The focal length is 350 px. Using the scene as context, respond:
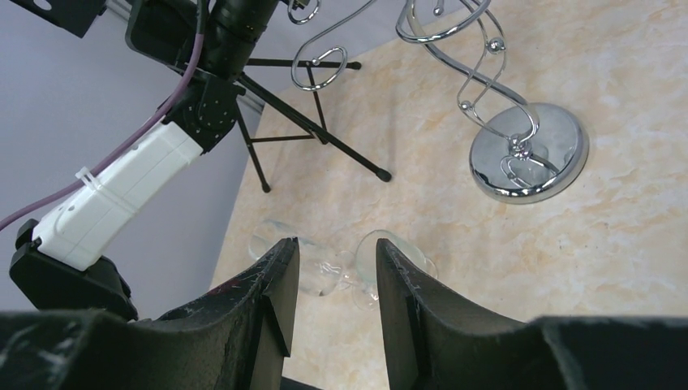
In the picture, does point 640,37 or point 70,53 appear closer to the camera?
point 640,37

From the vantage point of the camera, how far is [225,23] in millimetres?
366

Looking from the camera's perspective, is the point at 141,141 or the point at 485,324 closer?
the point at 485,324

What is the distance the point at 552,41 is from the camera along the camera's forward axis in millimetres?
524

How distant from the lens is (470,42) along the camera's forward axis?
0.63m

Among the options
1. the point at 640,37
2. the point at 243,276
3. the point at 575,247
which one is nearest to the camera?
the point at 243,276

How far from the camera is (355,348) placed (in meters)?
0.53

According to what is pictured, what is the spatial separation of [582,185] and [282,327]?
44.3 centimetres

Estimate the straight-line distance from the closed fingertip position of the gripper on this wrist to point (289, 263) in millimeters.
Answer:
35

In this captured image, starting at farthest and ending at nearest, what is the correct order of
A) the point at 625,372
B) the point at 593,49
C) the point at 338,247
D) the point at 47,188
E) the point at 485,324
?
the point at 47,188
the point at 338,247
the point at 593,49
the point at 485,324
the point at 625,372

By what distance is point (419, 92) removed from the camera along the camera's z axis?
25.92 inches

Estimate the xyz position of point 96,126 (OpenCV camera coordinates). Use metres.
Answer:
(-0.539, -0.154, 0.754)

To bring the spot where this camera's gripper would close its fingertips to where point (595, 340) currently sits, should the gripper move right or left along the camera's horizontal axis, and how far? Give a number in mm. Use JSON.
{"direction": "right", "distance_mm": 28}

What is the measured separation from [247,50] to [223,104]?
69mm

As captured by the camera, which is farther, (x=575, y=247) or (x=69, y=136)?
(x=69, y=136)

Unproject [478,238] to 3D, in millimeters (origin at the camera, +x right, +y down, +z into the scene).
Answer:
(183, 56, 477)

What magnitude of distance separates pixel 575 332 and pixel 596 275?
0.43 metres

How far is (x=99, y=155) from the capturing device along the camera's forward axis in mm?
752

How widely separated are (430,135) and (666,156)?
30.8 cm

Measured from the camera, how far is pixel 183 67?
37.1 cm

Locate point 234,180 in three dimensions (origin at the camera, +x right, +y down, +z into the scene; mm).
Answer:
(-315, -47, 1003)

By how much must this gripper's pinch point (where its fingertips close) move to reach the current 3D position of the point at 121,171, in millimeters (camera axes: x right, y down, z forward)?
(-225, -47, 208)

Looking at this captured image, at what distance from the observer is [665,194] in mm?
368

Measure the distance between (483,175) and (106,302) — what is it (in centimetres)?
48.9

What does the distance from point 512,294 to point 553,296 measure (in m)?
0.04

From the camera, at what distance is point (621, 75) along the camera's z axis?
44.2 cm

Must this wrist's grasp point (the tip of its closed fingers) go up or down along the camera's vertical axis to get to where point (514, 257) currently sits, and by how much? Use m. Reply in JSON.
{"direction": "down", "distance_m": 0.055}
